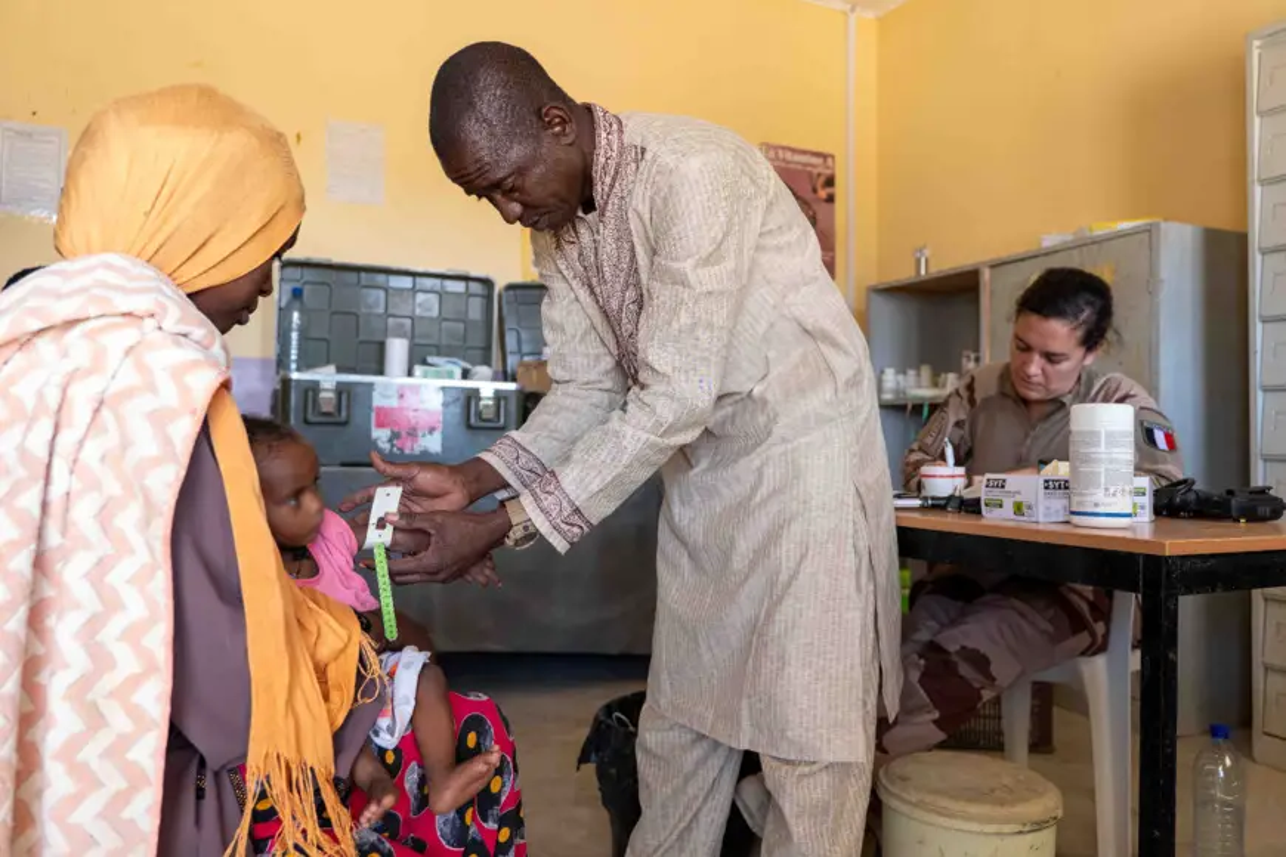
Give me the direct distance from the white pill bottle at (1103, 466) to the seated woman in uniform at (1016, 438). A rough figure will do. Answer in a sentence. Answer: A straight line from the white pill bottle at (1103, 466) to the seated woman in uniform at (1016, 438) would be 0.9 m long.
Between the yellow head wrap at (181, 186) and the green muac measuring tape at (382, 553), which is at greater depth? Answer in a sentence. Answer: Seen from the camera, of the yellow head wrap at (181, 186) and the green muac measuring tape at (382, 553) the further one is the green muac measuring tape.
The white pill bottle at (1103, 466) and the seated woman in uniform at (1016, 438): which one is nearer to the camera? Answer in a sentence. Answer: Measured from the camera, the closer of the white pill bottle at (1103, 466) and the seated woman in uniform at (1016, 438) is the white pill bottle.
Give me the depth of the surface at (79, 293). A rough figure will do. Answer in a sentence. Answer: Looking through the camera, the surface at (79, 293) is about 1.6 m away.
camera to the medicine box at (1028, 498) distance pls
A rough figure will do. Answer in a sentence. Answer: The camera sees the medicine box at (1028, 498) at a depth of 2.4 m.
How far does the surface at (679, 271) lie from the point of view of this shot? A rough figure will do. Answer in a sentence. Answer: Seen from the camera, the surface at (679, 271) lies at a depth of 2.1 m.
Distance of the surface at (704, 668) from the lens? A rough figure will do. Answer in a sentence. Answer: As far as I can tell, the surface at (704, 668) is 2.2 m from the camera.
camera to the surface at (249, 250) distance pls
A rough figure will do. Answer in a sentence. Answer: The distance from the camera to the surface at (249, 250) is 1.8 m.
